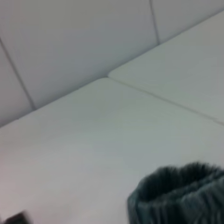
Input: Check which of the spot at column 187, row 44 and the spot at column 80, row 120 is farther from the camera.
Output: the spot at column 187, row 44
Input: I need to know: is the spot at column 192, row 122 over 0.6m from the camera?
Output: no
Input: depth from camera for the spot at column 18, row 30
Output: 0.625m
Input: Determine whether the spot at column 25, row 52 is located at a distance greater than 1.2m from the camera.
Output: no
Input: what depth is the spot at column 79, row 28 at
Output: 0.685m
